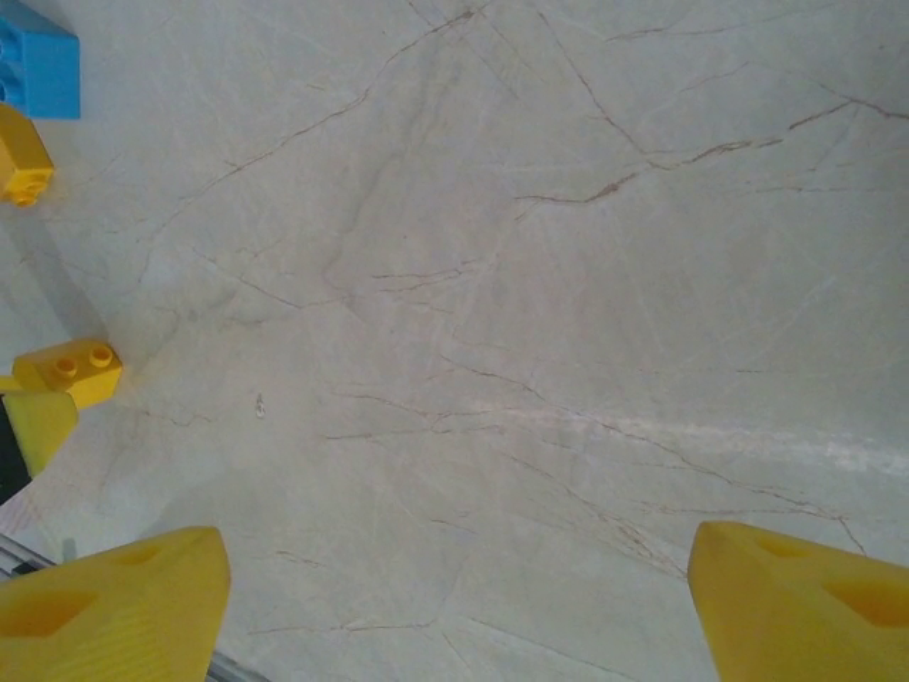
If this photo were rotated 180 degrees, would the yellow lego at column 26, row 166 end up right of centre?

yes

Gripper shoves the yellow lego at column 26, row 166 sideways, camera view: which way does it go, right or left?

left

